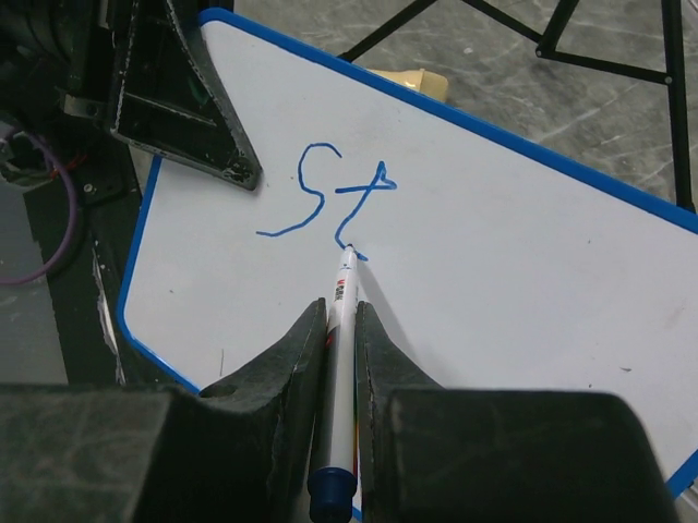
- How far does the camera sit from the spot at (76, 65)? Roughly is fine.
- approx. 0.21 m
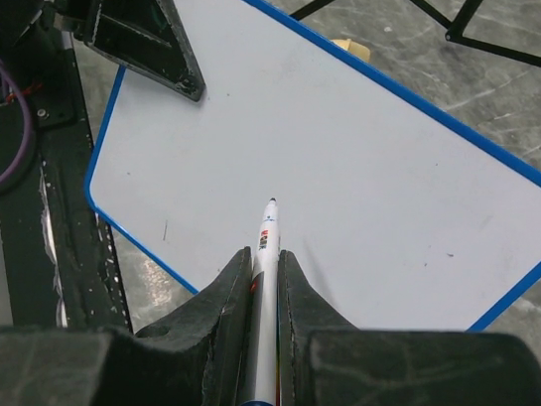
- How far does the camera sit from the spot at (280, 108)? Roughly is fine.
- approx. 0.24 m
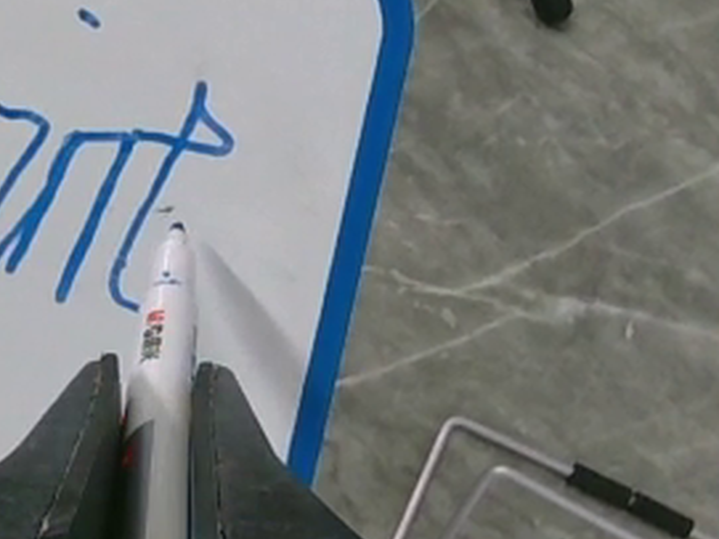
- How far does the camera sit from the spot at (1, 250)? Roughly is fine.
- approx. 0.22 m
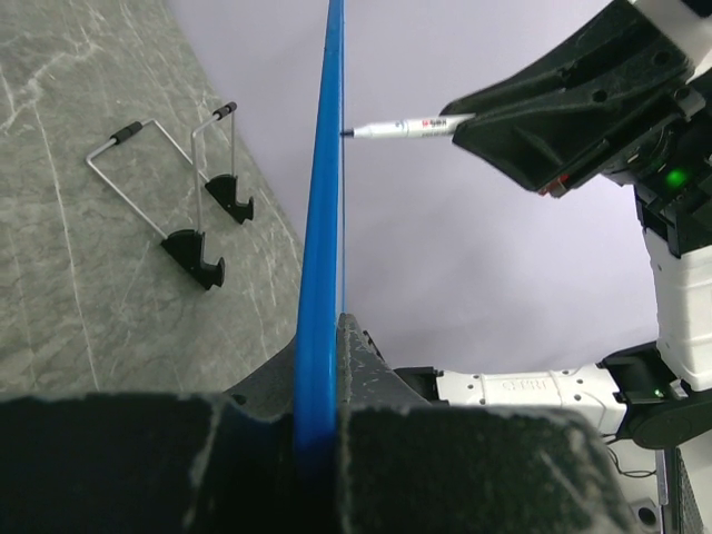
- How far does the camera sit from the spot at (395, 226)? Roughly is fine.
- approx. 0.76 m
